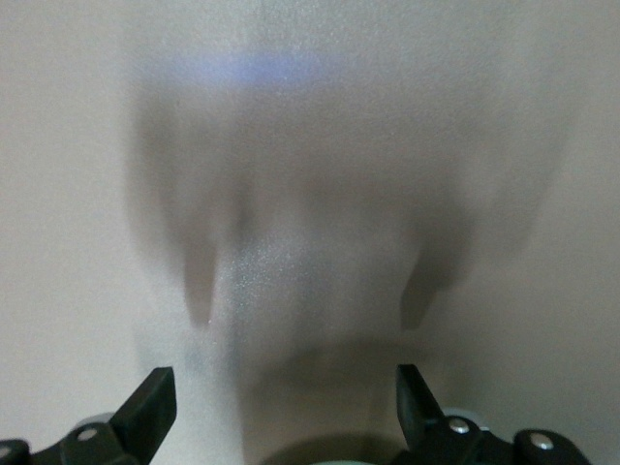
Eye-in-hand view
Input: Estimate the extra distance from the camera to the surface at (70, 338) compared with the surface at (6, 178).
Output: 3.0 centimeters
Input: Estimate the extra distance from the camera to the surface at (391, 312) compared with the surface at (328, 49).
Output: 4.2 centimeters
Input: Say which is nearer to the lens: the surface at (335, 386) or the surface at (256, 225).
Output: The surface at (256, 225)
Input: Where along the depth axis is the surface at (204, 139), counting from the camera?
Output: 13.3 centimeters
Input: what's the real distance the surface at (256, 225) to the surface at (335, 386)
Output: 9.0 centimeters
